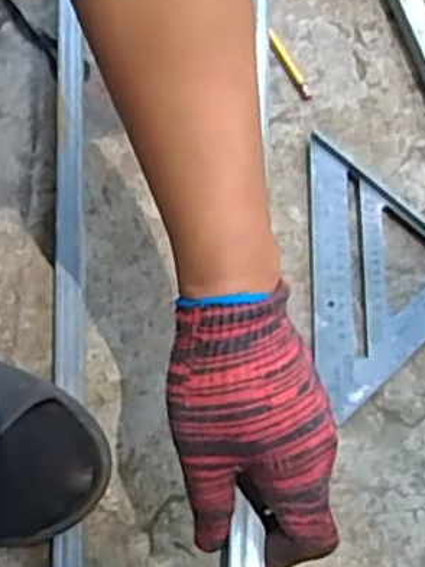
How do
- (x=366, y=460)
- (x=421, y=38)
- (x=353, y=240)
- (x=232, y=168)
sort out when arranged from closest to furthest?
(x=232, y=168), (x=366, y=460), (x=353, y=240), (x=421, y=38)

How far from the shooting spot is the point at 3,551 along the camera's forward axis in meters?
0.553

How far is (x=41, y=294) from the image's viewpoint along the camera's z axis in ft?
2.068

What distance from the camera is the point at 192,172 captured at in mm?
405

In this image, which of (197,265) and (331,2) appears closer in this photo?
(197,265)

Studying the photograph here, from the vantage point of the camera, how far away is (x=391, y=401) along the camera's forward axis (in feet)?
1.961

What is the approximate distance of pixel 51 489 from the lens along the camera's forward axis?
520 millimetres

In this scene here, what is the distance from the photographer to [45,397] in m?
0.544

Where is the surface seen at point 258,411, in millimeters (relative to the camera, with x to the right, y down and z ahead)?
(22, 62, 409)

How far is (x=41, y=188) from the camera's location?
26.56 inches

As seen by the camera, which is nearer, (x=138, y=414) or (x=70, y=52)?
(x=138, y=414)

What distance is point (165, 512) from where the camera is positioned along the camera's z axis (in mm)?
565

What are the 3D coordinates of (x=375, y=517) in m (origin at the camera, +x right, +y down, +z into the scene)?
(0.109, 0.156, 0.566)

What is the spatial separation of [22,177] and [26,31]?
148mm

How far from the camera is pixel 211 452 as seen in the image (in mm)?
419

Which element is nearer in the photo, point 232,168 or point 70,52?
point 232,168

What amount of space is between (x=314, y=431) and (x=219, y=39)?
0.194 metres

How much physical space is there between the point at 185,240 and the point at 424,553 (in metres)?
0.280

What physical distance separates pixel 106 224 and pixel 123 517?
22.5 cm

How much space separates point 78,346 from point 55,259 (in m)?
0.068

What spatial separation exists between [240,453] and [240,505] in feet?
0.149

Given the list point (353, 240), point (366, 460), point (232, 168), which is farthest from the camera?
point (353, 240)

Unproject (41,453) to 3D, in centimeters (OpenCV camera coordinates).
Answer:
(-10.7, 10.6, 52.4)
